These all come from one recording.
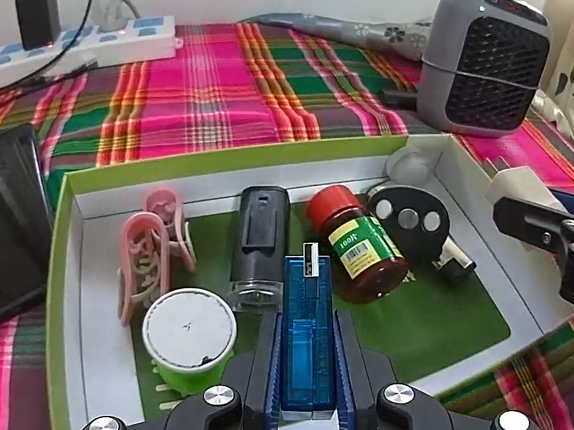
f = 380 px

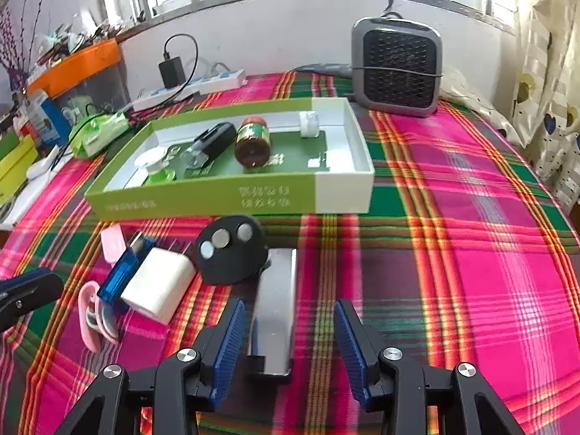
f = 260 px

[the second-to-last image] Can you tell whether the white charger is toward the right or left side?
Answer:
right
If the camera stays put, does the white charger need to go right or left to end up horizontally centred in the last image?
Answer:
right
